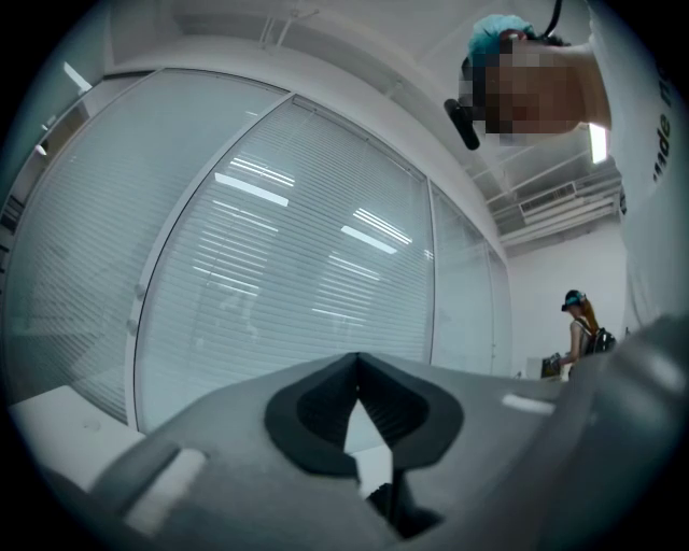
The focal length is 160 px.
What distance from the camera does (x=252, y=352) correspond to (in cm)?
44.8

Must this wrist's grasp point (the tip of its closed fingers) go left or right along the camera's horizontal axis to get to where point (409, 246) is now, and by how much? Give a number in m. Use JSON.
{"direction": "right", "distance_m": 0.376}

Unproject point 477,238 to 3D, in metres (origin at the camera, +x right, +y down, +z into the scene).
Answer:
(1.626, -0.448, 1.669)

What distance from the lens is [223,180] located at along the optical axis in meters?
0.50

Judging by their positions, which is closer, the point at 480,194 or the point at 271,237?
the point at 271,237

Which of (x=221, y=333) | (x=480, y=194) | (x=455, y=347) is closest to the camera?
(x=221, y=333)

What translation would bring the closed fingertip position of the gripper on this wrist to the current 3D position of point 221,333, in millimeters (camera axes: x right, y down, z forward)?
(-395, 129, 305)

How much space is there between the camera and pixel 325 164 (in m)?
0.77

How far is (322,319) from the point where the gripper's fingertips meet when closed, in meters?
0.50

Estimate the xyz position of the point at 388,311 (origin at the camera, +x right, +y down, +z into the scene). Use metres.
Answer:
(0.200, 0.178, 0.751)

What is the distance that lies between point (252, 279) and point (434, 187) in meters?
1.68

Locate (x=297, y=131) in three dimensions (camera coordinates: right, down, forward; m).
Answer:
(-0.276, -0.816, 0.731)

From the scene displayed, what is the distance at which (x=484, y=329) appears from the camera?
1316 mm

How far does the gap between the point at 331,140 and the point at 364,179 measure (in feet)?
1.10

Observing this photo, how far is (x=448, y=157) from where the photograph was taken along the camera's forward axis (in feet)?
6.34

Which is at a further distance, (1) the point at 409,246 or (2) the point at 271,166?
(1) the point at 409,246

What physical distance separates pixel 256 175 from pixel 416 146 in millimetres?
1711

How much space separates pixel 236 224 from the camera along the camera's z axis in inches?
19.87

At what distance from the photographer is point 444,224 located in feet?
4.11

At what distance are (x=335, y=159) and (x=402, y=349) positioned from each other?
42.75 inches

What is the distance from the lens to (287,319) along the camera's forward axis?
20.84 inches

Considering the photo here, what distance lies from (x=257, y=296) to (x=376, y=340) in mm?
514

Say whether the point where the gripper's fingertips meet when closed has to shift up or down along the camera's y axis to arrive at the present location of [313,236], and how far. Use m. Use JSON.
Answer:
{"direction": "up", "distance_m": 0.210}

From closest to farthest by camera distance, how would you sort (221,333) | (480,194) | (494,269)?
(221,333) < (494,269) < (480,194)

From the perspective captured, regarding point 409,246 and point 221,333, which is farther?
point 409,246

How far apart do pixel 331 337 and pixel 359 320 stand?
142 millimetres

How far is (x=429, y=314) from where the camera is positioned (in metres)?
0.90
